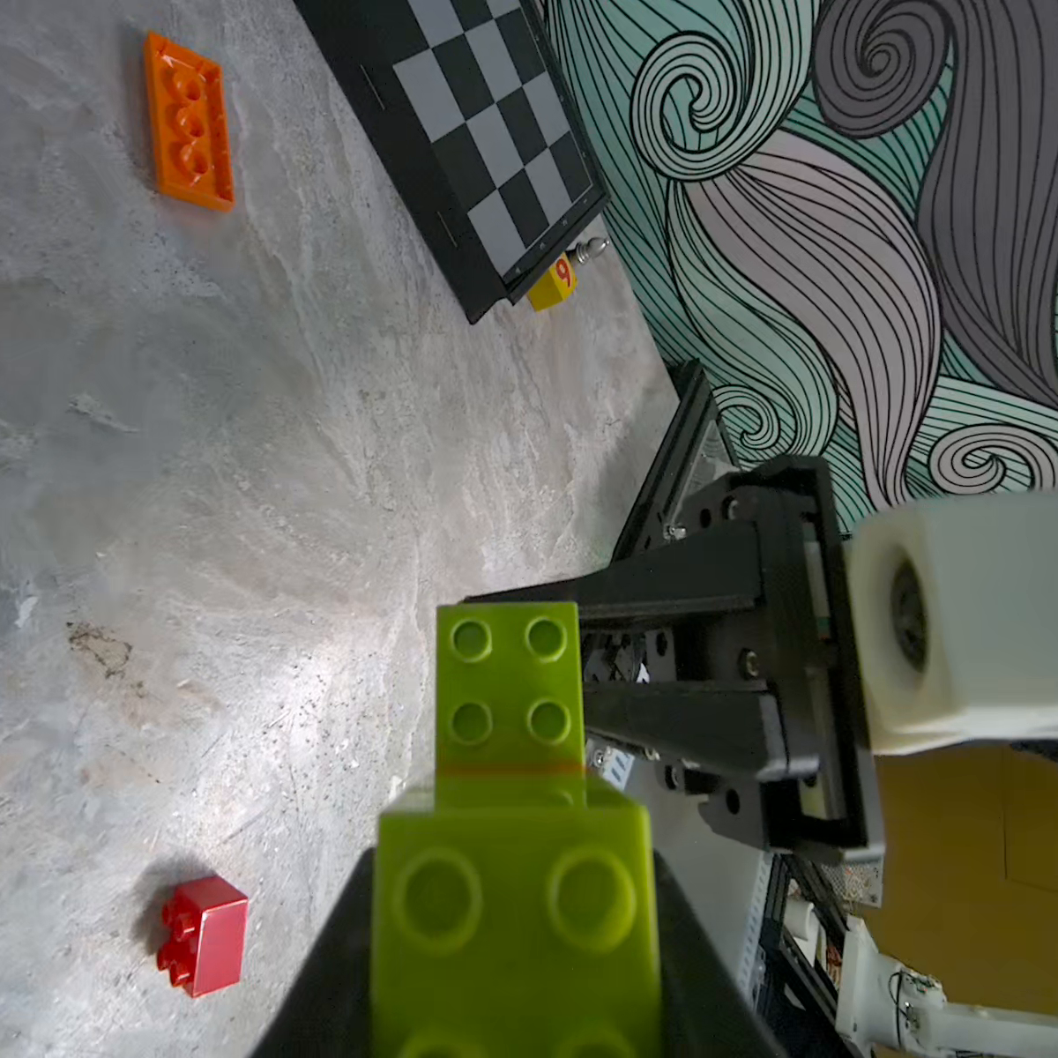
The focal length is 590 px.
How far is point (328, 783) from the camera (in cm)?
31.8
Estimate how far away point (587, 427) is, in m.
0.519
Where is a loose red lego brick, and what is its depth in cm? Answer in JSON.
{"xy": [203, 936], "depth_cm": 24.1}
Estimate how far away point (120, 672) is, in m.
0.252
